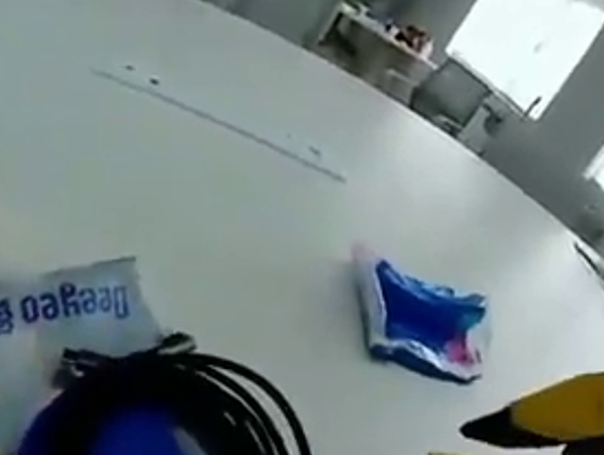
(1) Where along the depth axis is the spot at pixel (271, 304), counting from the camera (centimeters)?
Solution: 29.9cm.
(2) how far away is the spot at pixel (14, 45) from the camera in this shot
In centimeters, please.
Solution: It's roughly 38.0cm from the lens.
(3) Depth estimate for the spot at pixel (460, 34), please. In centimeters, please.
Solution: 404.1cm or so.
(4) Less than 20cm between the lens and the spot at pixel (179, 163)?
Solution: no
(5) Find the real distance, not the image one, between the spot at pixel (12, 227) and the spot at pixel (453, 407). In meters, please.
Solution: Somewhere around 0.330m.
